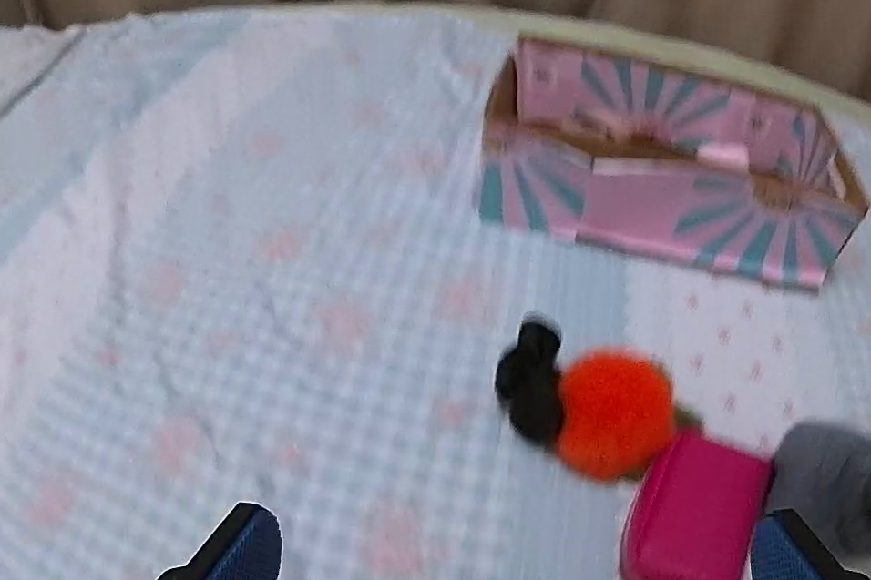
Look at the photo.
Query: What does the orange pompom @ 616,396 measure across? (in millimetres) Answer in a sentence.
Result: The real width of the orange pompom @ 616,396 is roughly 66 millimetres.
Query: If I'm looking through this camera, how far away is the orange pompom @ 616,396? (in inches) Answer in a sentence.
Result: From the viewpoint of this photo, the orange pompom @ 616,396 is 12.3 inches away.
